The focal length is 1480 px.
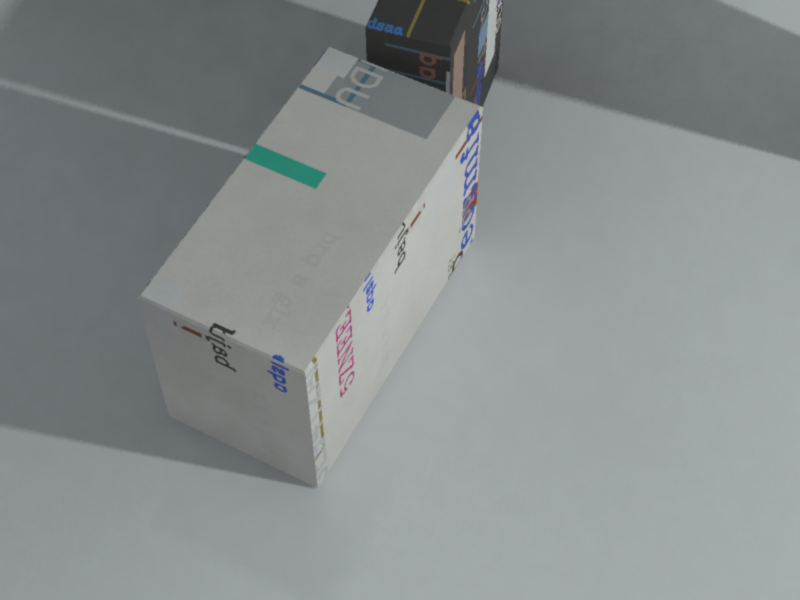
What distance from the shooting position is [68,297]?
0.552 meters

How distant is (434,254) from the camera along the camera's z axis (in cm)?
52.3

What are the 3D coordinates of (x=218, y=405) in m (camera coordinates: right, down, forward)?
(-0.061, 0.035, 0.494)

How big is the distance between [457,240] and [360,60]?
3.01 inches

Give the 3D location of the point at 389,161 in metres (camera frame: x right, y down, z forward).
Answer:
(-0.003, -0.046, 0.490)

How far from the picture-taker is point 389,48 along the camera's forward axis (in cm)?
51.4

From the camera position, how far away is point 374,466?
0.512 m

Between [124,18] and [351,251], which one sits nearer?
[351,251]

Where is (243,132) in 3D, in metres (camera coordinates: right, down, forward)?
(-0.063, -0.067, 0.597)

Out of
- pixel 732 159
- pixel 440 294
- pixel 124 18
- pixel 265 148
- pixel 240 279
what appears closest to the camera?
pixel 240 279

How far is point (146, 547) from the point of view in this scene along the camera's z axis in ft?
1.626

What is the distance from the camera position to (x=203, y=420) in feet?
1.674

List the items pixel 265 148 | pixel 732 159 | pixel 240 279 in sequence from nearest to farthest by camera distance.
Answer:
pixel 240 279 < pixel 265 148 < pixel 732 159

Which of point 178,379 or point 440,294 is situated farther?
point 440,294

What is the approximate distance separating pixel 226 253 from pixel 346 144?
2.29 inches

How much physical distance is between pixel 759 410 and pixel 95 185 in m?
0.267

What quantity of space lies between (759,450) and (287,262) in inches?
7.06

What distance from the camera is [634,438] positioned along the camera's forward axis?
1.700ft

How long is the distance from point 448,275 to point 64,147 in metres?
0.166

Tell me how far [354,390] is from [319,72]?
0.363ft

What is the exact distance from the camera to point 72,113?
60.3 centimetres

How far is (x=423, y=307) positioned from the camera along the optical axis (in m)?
0.539

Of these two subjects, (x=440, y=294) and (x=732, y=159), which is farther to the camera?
(x=732, y=159)
